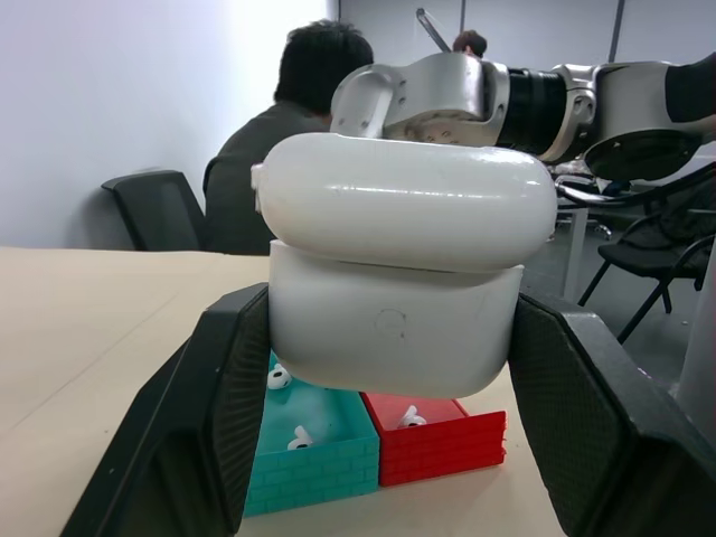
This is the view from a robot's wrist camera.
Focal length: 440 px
Question: Along the viewing direction, how far away is the spot at pixel (137, 225), in mm? No need to be exact.
Answer: 1039 millimetres

Question: How far away from the viewer does the case @ (394, 318) sit, in mm? No need to be exact. (Use "None" if it's out of view.)
Answer: 86 millimetres

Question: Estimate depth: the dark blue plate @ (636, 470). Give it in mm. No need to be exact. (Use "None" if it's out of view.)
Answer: None

